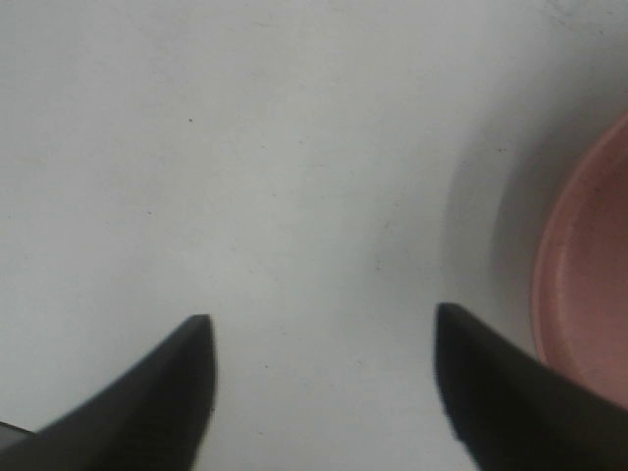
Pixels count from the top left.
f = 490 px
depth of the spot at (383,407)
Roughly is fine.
The distance between the camera and the spot at (383,407) comes out to 10 inches.
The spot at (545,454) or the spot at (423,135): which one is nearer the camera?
In this photo, of the spot at (545,454) and the spot at (423,135), the one closer to the camera is the spot at (545,454).
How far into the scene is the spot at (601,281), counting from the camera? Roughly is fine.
The spot at (601,281) appears at a camera distance of 9 inches.
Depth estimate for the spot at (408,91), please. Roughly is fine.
The depth at the spot at (408,91) is 9 inches.
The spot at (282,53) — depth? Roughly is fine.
The estimated depth of the spot at (282,53) from the camera is 9 inches.
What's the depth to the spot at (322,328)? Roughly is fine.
Measured from the camera, the spot at (322,328) is 10 inches away.
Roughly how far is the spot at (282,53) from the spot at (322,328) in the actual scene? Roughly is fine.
distance from the spot at (282,53) to the spot at (322,328) is roughly 5 inches
